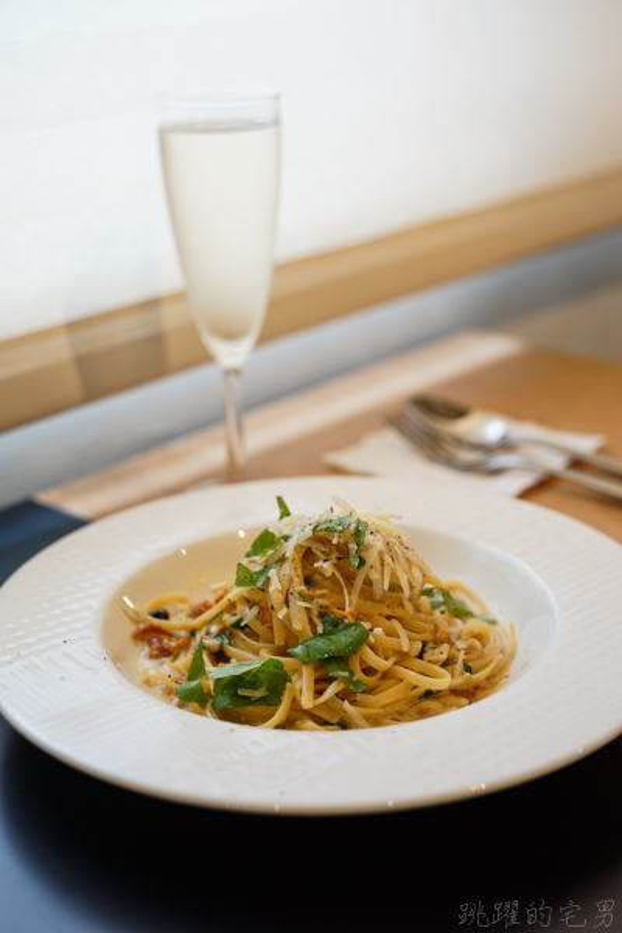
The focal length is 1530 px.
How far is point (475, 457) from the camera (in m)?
0.840
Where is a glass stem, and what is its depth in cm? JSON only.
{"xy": [234, 425], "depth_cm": 80.9}
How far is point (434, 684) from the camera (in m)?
0.626
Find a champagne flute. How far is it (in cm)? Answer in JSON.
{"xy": [223, 223], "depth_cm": 75.0}
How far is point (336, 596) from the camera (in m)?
0.646
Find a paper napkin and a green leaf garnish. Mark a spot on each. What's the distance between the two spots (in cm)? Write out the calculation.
Paper napkin: at (420, 468), depth ~ 83.9 cm
Green leaf garnish: at (249, 684), depth ~ 60.6 cm
Difference across the image ~ 12.0 cm
Depth difference = 83.9 - 60.6 = 23.3 cm
Total distance = sqrt(difference across the image**2 + depth difference**2) = sqrt(12.0**2 + 23.3**2) = 26.2 cm
